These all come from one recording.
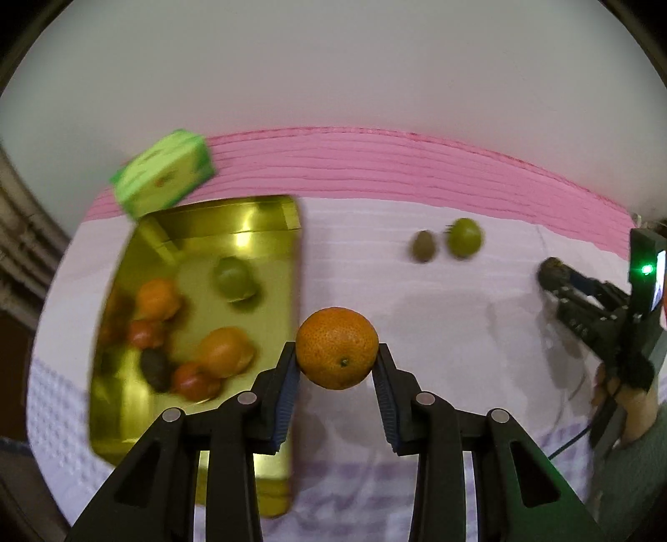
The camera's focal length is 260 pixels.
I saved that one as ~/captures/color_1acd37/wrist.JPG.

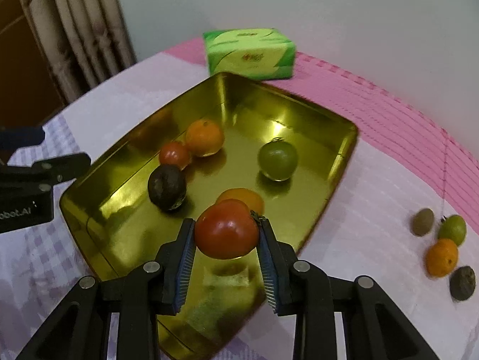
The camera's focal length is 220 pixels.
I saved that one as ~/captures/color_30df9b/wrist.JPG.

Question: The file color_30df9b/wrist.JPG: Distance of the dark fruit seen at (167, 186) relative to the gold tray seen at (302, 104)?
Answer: The distance is about 15.3 cm.

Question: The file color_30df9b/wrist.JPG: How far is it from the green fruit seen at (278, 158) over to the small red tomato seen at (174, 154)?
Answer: Somewhere around 9.4 cm.

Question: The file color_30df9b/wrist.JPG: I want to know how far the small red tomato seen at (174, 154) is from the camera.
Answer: It's about 20.2 cm away.

